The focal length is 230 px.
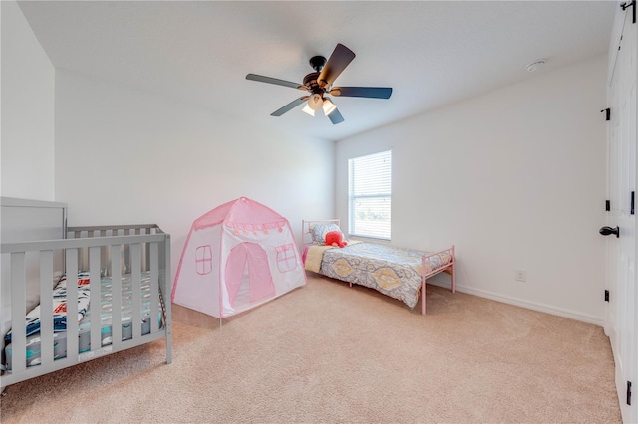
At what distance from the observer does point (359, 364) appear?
5.11 feet

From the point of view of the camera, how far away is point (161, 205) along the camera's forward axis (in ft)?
8.96

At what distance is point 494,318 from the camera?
2145mm

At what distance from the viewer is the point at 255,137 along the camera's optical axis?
343 centimetres

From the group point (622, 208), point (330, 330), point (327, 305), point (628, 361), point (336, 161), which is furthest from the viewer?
point (336, 161)

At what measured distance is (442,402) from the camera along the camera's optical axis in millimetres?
1260

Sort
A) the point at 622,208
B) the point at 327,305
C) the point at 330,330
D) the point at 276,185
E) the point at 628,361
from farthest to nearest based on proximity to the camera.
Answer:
1. the point at 276,185
2. the point at 327,305
3. the point at 330,330
4. the point at 622,208
5. the point at 628,361

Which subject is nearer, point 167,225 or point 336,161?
point 167,225

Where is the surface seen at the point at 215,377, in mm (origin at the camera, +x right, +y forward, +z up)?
(-639, 1454, -1028)

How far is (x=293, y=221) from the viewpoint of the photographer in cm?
388

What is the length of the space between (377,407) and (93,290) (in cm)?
168

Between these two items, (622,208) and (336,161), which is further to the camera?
(336,161)

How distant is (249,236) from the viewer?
2389mm

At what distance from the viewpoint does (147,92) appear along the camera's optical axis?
260 centimetres

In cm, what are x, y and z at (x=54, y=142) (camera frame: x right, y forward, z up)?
(-244, 216, 64)

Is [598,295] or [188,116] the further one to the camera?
[188,116]

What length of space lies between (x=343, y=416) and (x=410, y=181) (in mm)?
2837

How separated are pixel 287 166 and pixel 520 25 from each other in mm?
2936

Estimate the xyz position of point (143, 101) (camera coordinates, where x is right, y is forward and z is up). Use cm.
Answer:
(-193, 258, 122)

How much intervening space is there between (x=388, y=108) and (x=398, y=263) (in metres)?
1.91

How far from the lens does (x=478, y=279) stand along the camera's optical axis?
106 inches

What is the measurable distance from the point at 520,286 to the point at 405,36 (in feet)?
8.47

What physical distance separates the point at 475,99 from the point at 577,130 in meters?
0.97
